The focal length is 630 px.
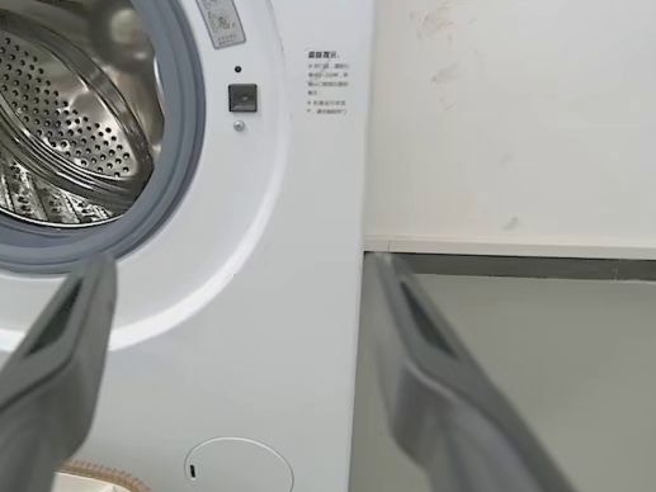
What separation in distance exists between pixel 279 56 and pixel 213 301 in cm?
21.7

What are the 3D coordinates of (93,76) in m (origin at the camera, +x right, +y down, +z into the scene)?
(-0.327, -0.238, 0.842)

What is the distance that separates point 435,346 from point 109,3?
835 millimetres

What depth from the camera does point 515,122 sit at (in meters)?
1.089

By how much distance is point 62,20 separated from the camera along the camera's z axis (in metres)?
0.811

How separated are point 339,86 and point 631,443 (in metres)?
0.641

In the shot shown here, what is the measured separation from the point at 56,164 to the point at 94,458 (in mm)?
452

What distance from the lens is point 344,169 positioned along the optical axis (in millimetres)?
485

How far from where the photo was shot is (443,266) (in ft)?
3.979

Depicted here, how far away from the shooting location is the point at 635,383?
3.120ft

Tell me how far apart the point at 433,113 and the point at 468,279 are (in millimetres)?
317

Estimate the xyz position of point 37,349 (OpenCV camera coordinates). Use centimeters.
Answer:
(-4.3, 1.5, 8.9)

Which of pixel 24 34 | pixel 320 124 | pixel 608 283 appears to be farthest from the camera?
pixel 608 283

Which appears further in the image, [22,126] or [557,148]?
[557,148]

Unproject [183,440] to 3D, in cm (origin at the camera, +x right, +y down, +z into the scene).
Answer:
(-14.7, 19.8, 62.7)

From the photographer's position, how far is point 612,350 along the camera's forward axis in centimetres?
102.2

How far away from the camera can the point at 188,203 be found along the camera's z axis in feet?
1.724

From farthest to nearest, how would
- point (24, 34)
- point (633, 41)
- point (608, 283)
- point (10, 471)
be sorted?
1. point (608, 283)
2. point (633, 41)
3. point (24, 34)
4. point (10, 471)

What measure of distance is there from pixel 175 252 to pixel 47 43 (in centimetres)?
47.1

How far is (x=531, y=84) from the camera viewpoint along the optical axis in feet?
3.465

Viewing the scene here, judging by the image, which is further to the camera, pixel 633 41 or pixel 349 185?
pixel 633 41

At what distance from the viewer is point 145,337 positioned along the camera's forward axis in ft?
1.864

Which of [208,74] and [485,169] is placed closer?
[208,74]
